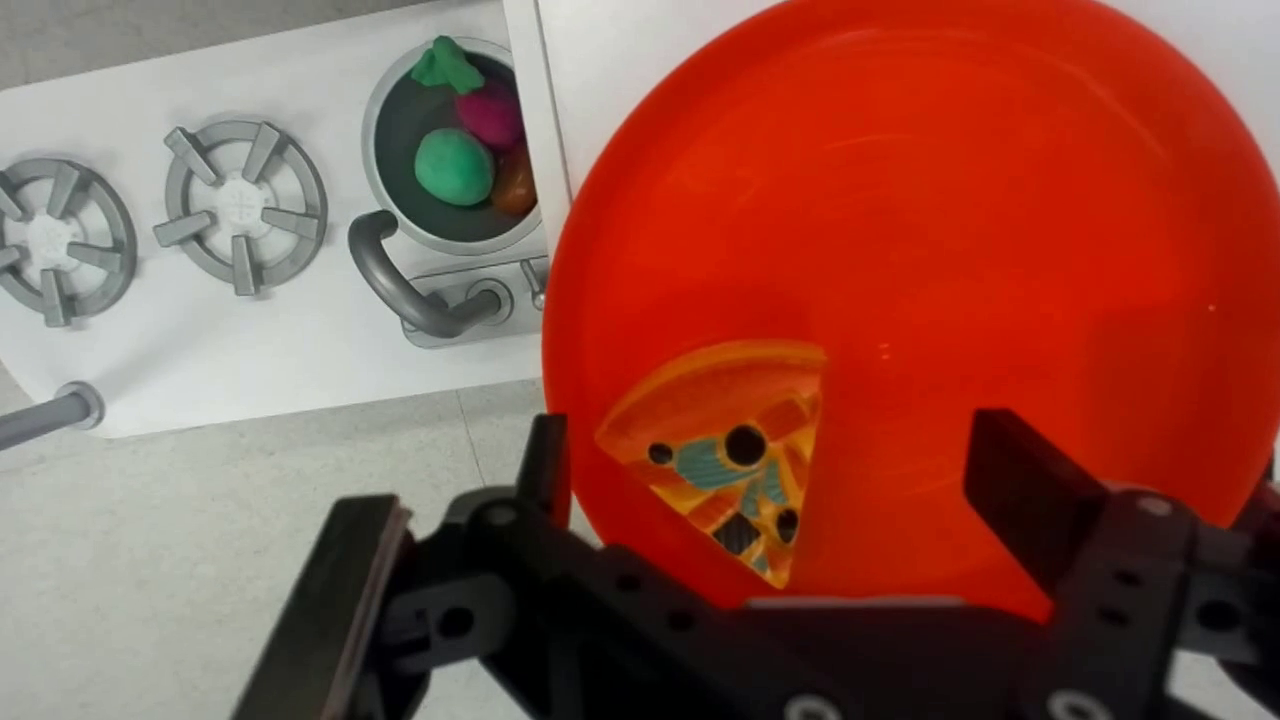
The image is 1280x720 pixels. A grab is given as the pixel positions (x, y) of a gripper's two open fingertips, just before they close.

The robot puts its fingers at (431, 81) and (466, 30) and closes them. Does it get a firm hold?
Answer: Yes

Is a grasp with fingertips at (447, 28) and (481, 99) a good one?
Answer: Yes

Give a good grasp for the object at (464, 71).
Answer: [[439, 86], [479, 48]]

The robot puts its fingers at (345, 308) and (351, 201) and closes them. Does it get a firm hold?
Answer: No

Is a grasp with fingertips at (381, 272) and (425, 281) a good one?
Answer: No

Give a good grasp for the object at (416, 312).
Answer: [[374, 317], [458, 266]]

